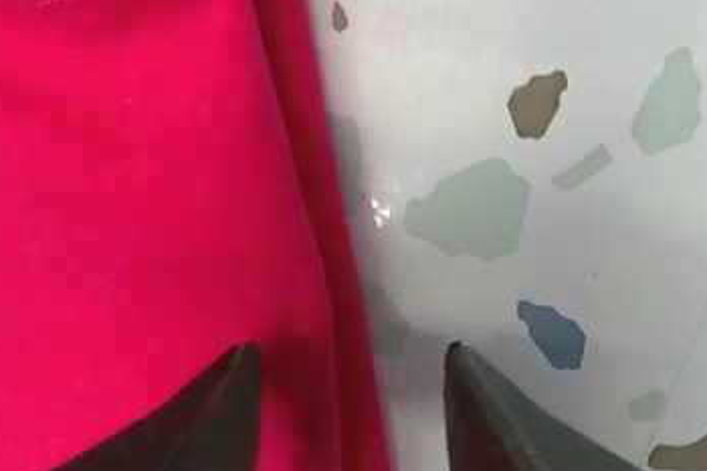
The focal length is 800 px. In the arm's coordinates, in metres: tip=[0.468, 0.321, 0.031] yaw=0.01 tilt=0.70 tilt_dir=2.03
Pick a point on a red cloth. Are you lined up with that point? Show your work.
Red cloth: at (15, 170)
Spot straight below the gripper: (368, 346)
Gap right in the picture ≈ -0.073 m
Gap up in the picture ≈ 0.033 m
Picture right, in the arm's axes = (cos(yaw), sin(yaw)) = (cos(0.01), sin(0.01)) = (1.000, 0.010)
Picture up, in the arm's axes = (-sin(yaw), cos(yaw)) = (-0.010, 1.000)
Move = gap right × picture right + gap up × picture up = -0.073 × (1.000, 0.010) + 0.033 × (-0.010, 1.000) = (-0.073, 0.032) m
Target = tip + move = (0.468, 0.321) + (-0.073, 0.032) = (0.395, 0.353) m
Distance to move = √((-0.073)² + 0.032²) = 0.080 m
Lined up (within 0.02 m)? 0.080 ≥ 0.02, so no
